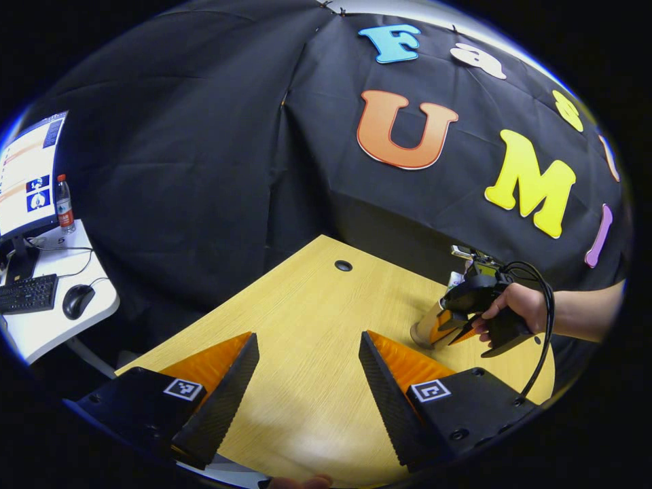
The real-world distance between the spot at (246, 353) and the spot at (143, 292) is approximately 0.735 meters.
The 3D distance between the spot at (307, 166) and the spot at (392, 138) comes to 0.287 meters.
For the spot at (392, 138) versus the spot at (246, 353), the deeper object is the spot at (392, 138).
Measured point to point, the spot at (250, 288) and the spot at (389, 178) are 0.500 meters apart.
